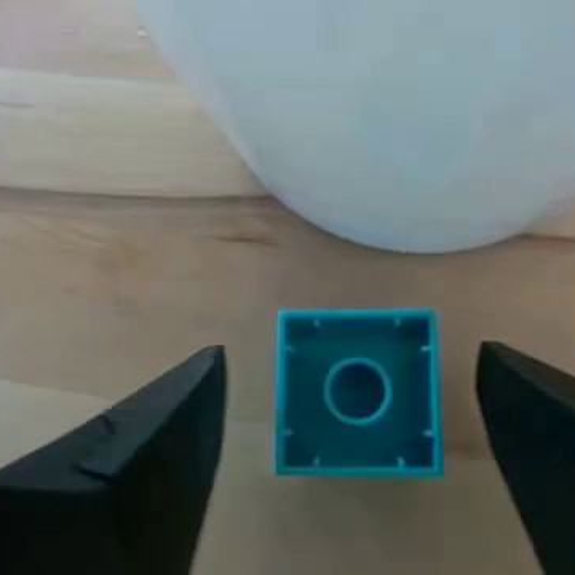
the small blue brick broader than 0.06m No.
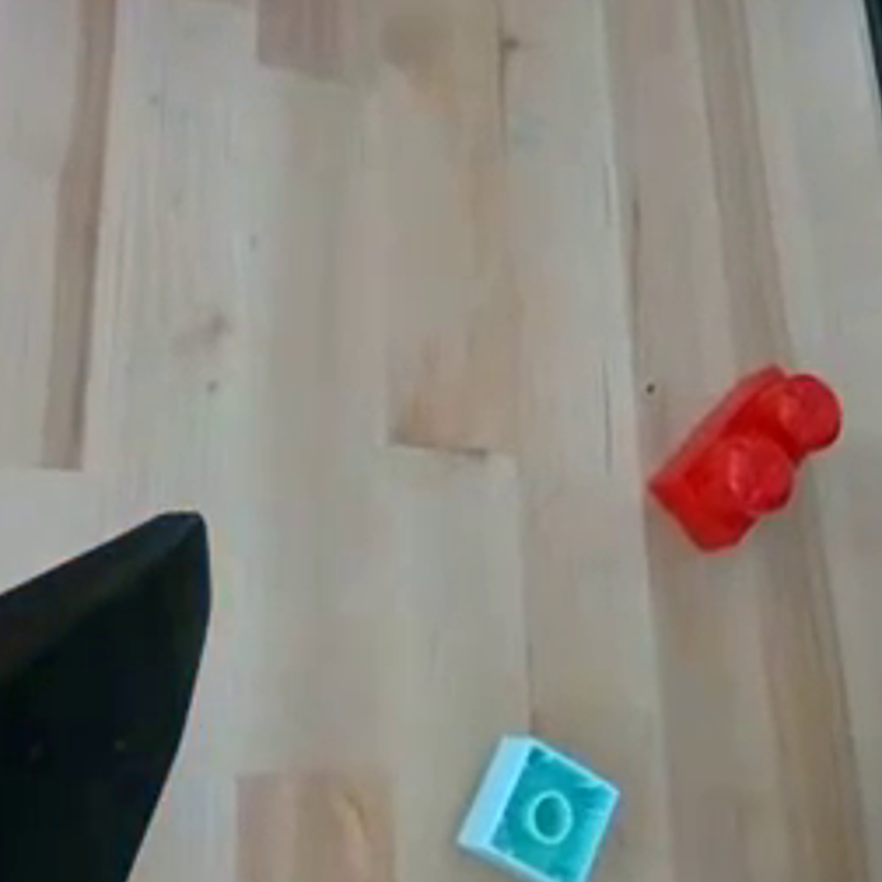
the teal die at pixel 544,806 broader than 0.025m Yes.
